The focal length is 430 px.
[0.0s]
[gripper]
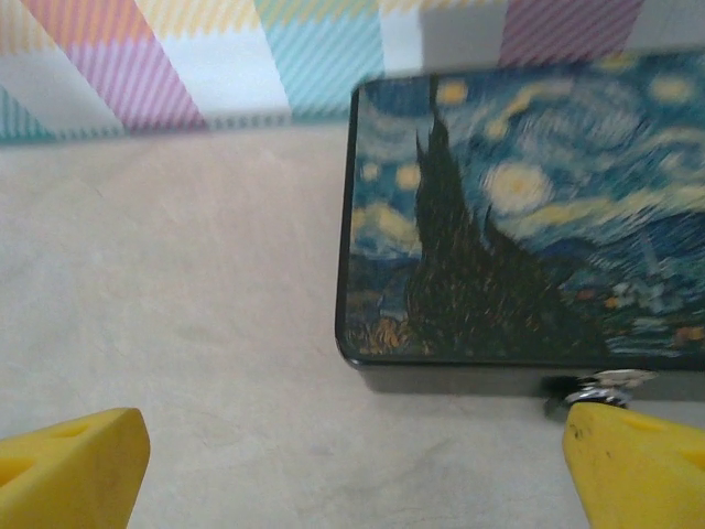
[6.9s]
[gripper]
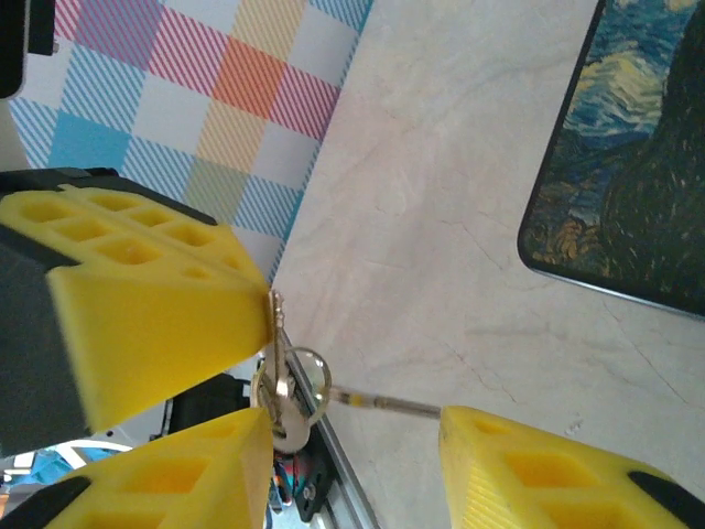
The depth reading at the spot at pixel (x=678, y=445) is 7.1 inches.
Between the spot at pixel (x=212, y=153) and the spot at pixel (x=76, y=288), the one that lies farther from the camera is the spot at pixel (x=212, y=153).
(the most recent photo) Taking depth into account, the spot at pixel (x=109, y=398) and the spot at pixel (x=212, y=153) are 24.5 inches apart.
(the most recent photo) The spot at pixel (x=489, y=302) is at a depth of 11.4 inches.
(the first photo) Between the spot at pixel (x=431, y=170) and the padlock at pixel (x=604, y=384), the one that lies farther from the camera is the spot at pixel (x=431, y=170).
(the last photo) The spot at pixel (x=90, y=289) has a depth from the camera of 3.0 inches.
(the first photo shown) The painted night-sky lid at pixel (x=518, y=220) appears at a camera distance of 8.1 inches.
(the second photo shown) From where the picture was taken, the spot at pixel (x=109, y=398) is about 3.2 inches away.
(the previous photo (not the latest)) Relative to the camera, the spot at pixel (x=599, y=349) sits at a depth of 6.9 inches.
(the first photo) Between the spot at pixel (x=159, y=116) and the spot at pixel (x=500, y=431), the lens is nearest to the spot at pixel (x=500, y=431).
